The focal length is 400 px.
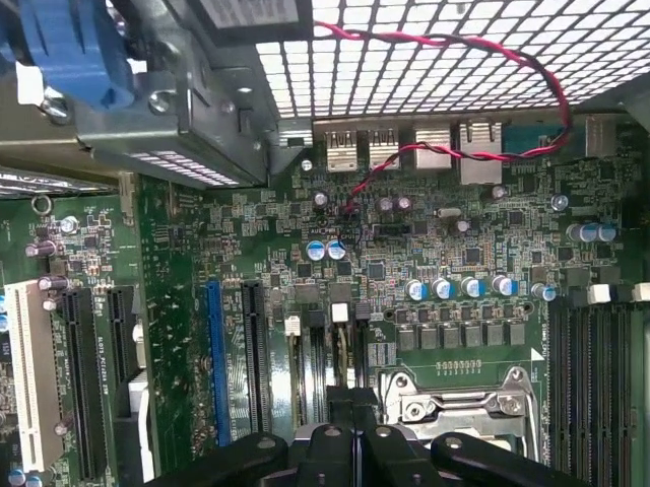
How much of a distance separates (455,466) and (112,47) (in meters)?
0.12

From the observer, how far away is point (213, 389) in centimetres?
17.9

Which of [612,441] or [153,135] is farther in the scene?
[612,441]

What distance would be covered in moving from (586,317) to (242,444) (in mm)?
166

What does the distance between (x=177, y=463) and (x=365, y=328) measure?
0.09m

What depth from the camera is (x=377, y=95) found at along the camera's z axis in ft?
0.41

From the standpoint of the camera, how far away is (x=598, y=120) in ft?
0.53

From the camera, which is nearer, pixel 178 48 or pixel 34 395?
pixel 178 48

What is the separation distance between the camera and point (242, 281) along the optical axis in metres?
0.19

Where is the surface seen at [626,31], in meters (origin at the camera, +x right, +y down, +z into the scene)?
(0.068, -0.049, 0.089)

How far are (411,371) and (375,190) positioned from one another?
88 mm

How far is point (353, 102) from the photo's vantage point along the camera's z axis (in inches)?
5.19

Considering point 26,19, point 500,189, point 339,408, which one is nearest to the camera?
point 26,19

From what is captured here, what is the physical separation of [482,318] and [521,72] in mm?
116

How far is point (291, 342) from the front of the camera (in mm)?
172

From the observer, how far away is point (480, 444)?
104 millimetres

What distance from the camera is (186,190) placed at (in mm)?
154

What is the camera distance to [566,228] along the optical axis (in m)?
0.19

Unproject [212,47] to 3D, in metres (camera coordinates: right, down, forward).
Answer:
(-0.023, -0.043, 0.085)

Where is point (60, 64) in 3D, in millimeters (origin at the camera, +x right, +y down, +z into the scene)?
(-42, -29, 63)

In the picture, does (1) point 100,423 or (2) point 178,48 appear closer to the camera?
(2) point 178,48

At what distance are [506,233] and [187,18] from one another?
0.539 ft

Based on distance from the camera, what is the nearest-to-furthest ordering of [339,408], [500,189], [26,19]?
[26,19] < [339,408] < [500,189]
